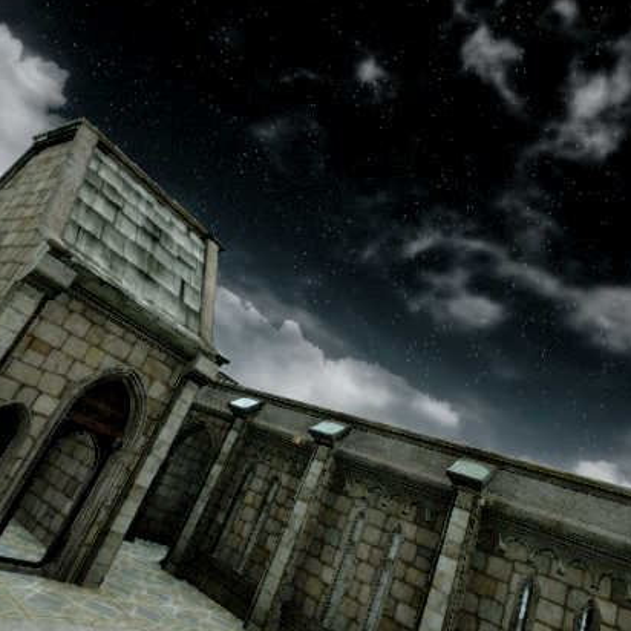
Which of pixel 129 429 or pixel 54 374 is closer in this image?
pixel 54 374

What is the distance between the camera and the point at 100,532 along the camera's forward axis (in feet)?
31.3

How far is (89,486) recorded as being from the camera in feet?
31.1

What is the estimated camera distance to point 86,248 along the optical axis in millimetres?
9360

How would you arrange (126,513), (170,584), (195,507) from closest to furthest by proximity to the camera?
(126,513)
(170,584)
(195,507)

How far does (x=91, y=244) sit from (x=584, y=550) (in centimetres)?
1071

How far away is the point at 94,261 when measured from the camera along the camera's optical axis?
941 centimetres

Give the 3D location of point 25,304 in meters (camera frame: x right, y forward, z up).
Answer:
(-4.72, 8.01, 0.20)

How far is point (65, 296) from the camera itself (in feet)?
28.3

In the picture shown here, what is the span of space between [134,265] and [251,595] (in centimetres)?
810

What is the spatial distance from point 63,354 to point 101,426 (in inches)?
66.1

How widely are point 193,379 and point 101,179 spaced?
4.79m

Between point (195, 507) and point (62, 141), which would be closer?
point (62, 141)

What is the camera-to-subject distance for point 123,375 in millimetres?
9592

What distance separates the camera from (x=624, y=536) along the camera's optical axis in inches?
337

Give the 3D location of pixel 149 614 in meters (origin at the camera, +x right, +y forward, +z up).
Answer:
(-3.10, 9.36, -5.58)

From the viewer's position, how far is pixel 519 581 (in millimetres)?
9186

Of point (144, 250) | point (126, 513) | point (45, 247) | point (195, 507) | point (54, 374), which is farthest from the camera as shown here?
point (195, 507)

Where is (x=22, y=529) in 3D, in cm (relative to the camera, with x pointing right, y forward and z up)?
(-658, 1121, -478)

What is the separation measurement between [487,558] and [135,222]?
1019cm

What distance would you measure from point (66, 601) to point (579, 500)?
9205 millimetres

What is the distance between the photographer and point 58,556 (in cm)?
913

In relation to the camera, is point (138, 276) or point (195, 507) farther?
point (195, 507)
